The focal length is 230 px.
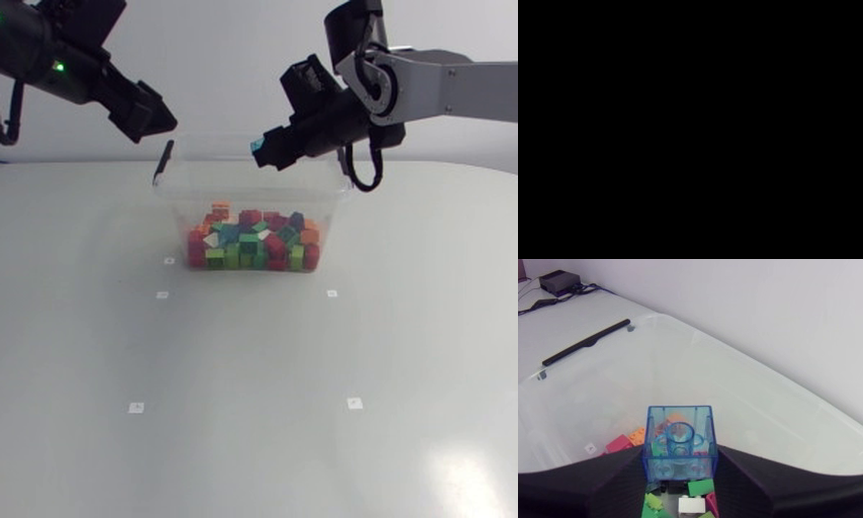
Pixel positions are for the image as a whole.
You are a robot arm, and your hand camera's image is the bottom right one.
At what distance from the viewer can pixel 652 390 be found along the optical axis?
1.025 ft

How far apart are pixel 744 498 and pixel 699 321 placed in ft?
1.797

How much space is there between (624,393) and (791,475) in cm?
24.9

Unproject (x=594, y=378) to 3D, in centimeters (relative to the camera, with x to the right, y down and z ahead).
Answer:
(-10.4, -1.0, 23.4)

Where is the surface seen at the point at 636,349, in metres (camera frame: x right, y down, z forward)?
(-0.062, -0.045, 0.260)

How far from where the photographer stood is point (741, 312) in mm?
475

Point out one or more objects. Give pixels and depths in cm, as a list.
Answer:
- translucent blue brick (680, 443): 10.2 cm

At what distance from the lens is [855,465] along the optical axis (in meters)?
0.149

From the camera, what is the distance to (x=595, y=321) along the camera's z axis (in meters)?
0.594

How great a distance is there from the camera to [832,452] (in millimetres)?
174

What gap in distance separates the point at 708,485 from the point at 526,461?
28.7 centimetres

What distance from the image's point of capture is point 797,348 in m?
0.432

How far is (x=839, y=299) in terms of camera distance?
322 millimetres

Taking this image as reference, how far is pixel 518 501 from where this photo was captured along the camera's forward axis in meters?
0.034

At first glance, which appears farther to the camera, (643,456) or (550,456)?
(550,456)

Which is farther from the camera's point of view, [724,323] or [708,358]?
[724,323]

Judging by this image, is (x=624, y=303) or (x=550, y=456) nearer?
(x=550, y=456)

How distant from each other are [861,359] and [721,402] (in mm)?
312
